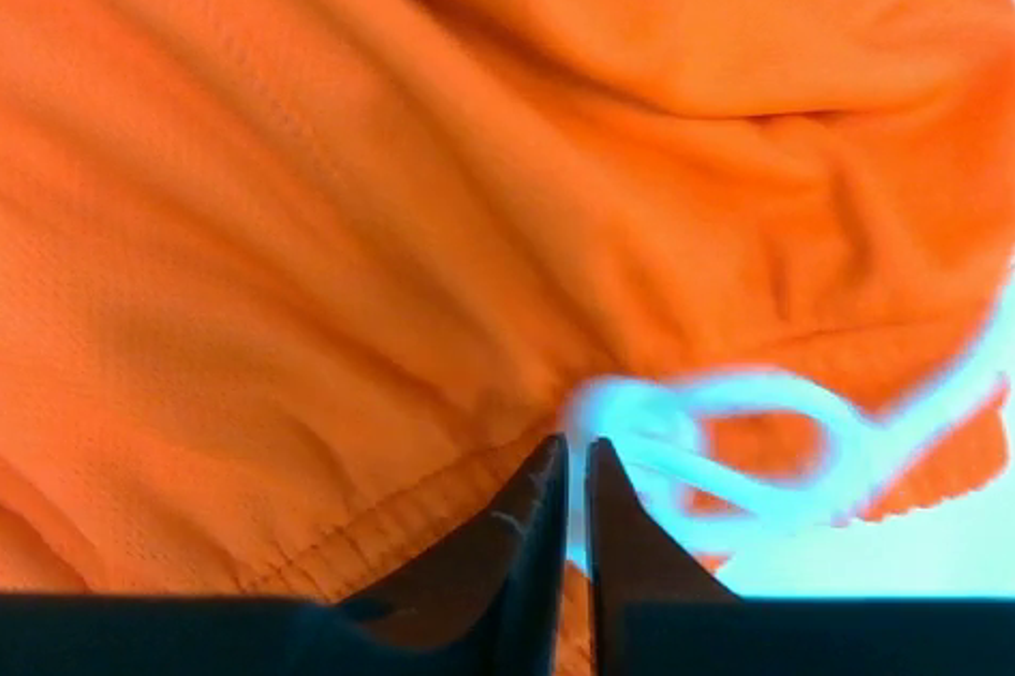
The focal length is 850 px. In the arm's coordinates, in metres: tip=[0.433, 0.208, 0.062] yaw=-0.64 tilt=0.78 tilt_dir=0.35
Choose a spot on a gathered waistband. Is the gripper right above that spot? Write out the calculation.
Gathered waistband: at (333, 528)
Going straight down, the gripper lands at: (498, 399)
Offset right in the image: about -0.036 m
Offset up in the image: about -0.023 m
Image right, in the arm's axes = (cos(yaw), sin(yaw)) = (cos(-0.64), sin(-0.64)) = (0.802, -0.597)
Image up, in the arm's axes = (-sin(yaw), cos(yaw)) = (0.597, 0.802)
Move = offset right * image right + offset up * image up = -0.036 * (0.802, -0.597) + (-0.023) * (0.597, 0.802) = (-0.043, 0.003) m
Target = tip + move = (0.433, 0.208) + (-0.043, 0.003) = (0.390, 0.211) m
Distance to move = sqrt((-0.043)^2 + 0.003^2) = 0.043 m
Lined up (within 0.02 m)? 0.043 >= 0.02, so no
